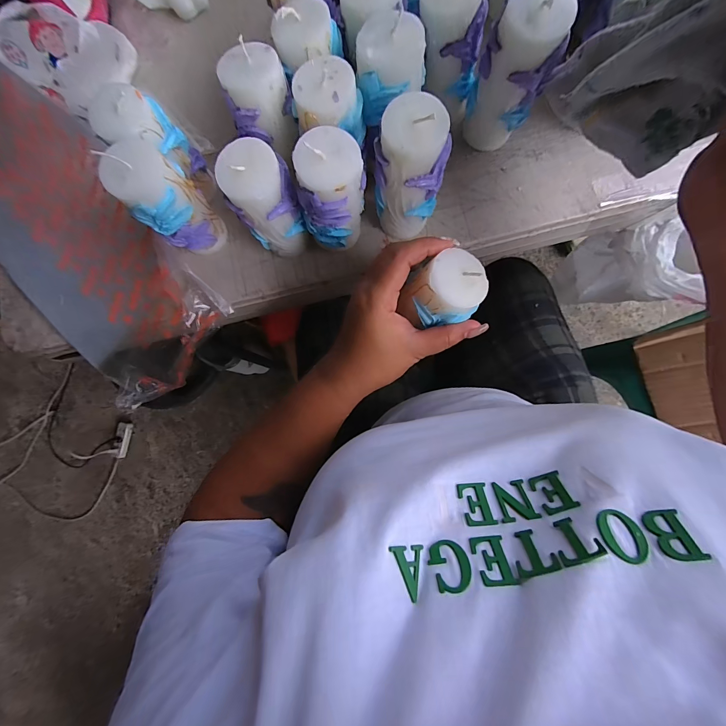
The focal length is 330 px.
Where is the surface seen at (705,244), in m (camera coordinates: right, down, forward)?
(0.193, -0.067, 0.189)

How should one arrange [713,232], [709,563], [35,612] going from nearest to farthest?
1. [709,563]
2. [713,232]
3. [35,612]

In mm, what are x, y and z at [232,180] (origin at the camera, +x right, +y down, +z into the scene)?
(-93, -130, 237)

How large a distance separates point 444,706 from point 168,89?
22.26 inches

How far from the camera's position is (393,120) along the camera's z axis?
227 millimetres

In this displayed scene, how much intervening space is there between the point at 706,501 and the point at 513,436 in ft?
0.29

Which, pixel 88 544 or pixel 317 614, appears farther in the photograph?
pixel 88 544

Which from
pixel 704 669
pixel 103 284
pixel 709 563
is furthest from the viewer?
pixel 103 284

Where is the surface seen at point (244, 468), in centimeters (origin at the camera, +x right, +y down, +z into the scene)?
(-10.1, 9.0, 28.5)

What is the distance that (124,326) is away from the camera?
13.71 inches

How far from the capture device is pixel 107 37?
1.091ft

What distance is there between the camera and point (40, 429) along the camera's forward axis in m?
1.16

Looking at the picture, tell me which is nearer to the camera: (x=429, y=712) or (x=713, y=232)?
(x=429, y=712)

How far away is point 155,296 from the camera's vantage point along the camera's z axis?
13.58 inches

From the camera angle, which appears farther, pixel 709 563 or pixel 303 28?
pixel 303 28

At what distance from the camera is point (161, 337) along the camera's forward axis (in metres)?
0.33

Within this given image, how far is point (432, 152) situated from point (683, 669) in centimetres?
28.3

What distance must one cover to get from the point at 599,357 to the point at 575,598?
0.61 metres

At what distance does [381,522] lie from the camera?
6.59 inches

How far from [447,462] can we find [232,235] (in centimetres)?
30.9

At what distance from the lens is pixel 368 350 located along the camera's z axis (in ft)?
0.81

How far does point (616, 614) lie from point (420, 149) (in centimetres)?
26.8

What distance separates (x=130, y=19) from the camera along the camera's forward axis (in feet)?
1.31
